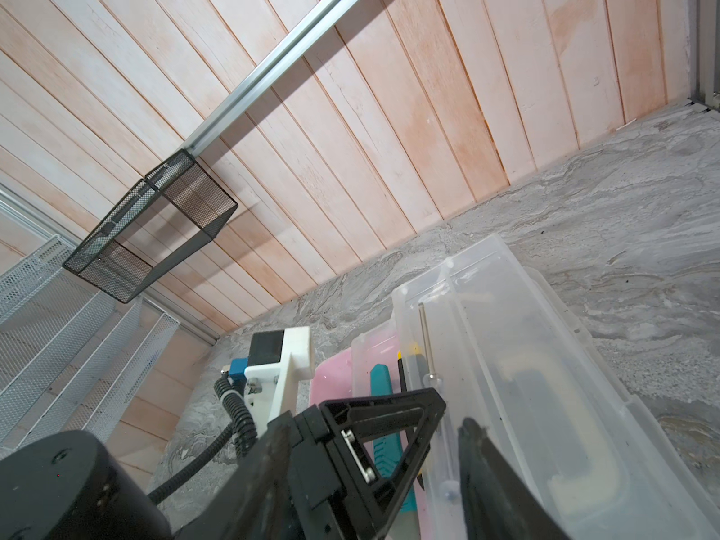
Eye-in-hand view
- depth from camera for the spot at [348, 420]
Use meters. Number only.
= 0.175
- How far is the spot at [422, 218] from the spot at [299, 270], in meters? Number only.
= 0.330
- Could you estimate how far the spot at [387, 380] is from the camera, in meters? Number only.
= 0.333
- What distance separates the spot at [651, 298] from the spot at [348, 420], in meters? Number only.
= 0.332
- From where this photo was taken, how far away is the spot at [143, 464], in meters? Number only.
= 0.737
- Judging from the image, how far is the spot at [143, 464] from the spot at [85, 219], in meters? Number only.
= 0.562
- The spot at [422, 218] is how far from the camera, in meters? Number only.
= 0.634
